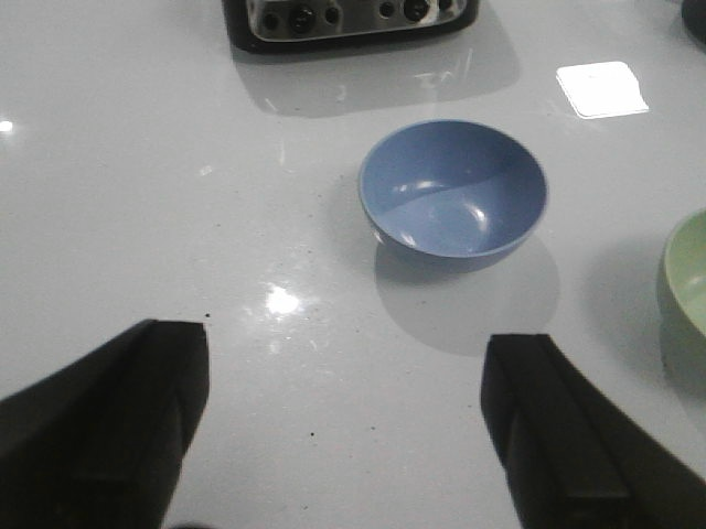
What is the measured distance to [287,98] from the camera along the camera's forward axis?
21.00 inches

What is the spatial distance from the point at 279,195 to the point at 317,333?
0.135m

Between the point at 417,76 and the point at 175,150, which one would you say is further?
the point at 417,76

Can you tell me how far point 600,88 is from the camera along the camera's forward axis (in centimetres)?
53.0

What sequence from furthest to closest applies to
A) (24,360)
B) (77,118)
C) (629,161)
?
(77,118), (629,161), (24,360)

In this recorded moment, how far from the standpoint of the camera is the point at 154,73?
56.4 cm

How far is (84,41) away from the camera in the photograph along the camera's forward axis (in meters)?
0.603

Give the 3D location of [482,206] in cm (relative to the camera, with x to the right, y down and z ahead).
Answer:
(10.3, -2.7, 43.4)

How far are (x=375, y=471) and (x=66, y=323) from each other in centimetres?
23.9

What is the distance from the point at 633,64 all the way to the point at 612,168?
157mm

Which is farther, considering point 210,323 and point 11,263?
point 11,263

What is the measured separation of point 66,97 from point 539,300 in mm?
483

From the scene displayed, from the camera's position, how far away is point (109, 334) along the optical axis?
38.1cm

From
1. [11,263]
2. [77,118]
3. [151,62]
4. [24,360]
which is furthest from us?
[151,62]

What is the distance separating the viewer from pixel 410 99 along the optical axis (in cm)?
52.8

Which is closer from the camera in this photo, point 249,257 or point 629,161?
point 249,257

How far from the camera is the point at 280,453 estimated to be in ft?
1.083

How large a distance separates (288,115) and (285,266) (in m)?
0.176

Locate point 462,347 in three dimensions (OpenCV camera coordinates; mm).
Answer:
(74, 73, 368)

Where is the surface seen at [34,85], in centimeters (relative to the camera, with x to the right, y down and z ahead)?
(-32.6, -15.8, 55.7)

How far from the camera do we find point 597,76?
1.774 feet

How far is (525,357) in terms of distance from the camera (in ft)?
0.325

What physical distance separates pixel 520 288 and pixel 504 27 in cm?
34.1
